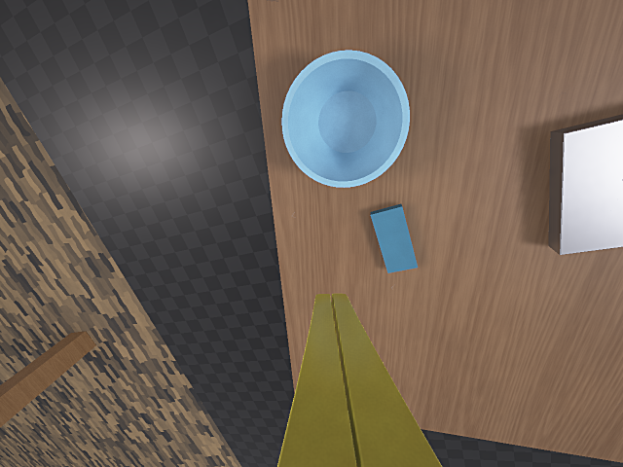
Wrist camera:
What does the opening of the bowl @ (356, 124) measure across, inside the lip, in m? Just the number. 0.082
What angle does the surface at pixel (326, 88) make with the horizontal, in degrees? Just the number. 59
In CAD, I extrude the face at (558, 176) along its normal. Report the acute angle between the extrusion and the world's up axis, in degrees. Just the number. 88
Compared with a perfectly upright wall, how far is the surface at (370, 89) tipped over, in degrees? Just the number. 32
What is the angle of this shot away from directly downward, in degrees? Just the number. 27
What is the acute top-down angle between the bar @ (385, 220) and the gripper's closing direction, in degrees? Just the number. 70
